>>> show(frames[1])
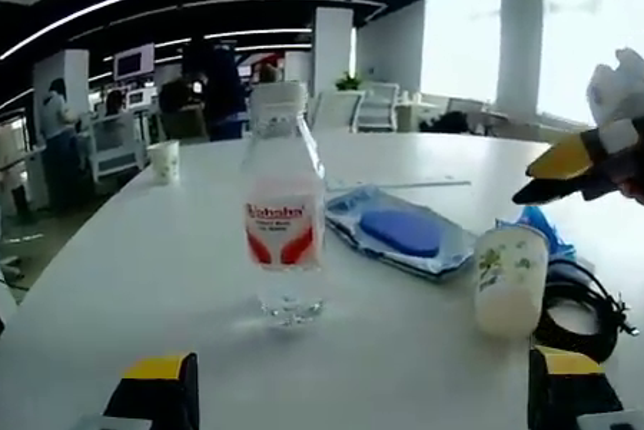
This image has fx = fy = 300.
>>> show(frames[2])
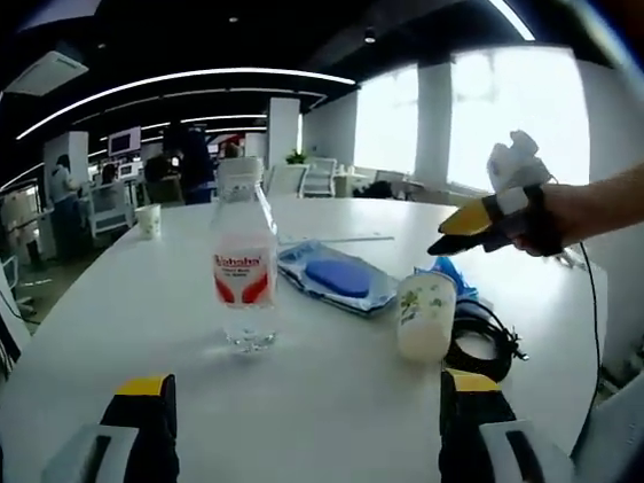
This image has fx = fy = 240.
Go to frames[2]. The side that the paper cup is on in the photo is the right.
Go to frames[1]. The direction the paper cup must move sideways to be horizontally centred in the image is left.
